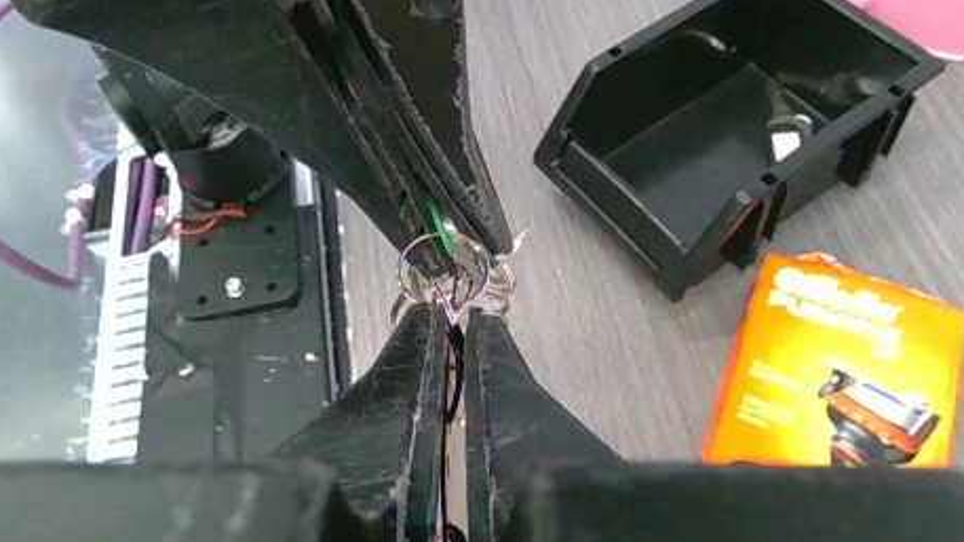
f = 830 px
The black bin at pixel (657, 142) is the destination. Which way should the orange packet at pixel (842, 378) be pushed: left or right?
left
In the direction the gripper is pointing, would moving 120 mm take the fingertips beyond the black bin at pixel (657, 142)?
no
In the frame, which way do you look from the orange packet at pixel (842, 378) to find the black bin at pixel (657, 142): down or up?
up
